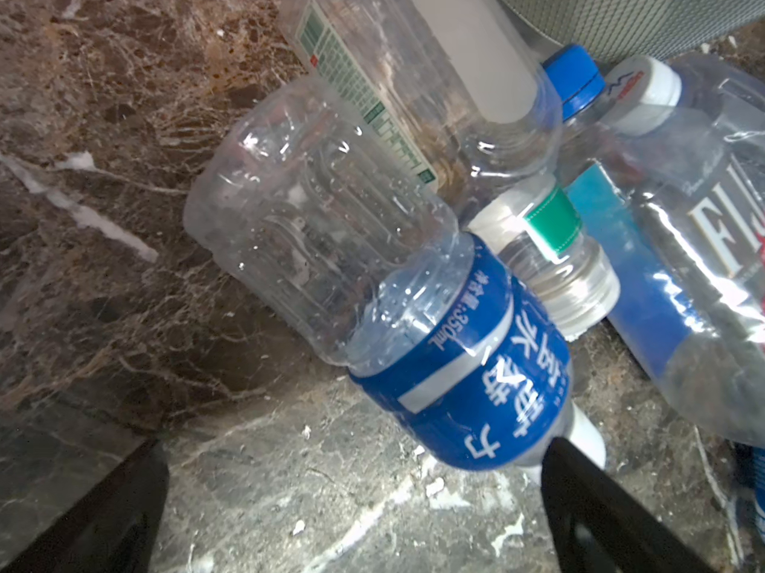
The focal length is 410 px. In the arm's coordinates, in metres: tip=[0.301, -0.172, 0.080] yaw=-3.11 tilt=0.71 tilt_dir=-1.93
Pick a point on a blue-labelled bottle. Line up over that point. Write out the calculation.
Blue-labelled bottle: at (316, 221)
Spot straight below the gripper: (292, 402)
Error right in the image: about -0.005 m, after correcting for the viewing angle (in raw pixels, the point is right of the landing spot)
Error up in the image: about 0.055 m
Image right, in the arm's axes = (cos(yaw), sin(yaw)) = (cos(-3.11), sin(-3.11)) = (-1.000, -0.032)
Image up, in the arm's axes = (-sin(yaw), cos(yaw)) = (0.032, -1.000)
Move = error right * image right + error up * image up = -0.005 * (-1.000, -0.032) + 0.055 * (0.032, -1.000) = (0.007, -0.055) m
New position = tip + move = (0.301, -0.172) + (0.007, -0.055) = (0.308, -0.227) m
Length of the move = sqrt(0.007^2 + (-0.055)^2) = 0.055 m
Lined up already (within 0.02 m)? 0.055 >= 0.02, so no
